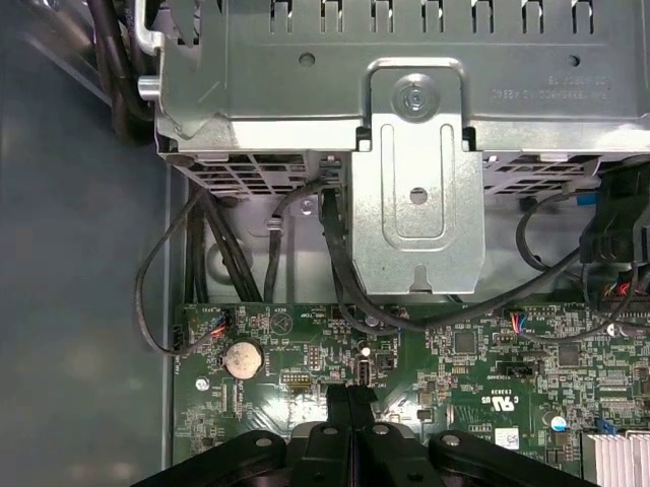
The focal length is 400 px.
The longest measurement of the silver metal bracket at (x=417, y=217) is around 87 mm.
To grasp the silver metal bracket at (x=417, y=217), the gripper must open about 48 mm.
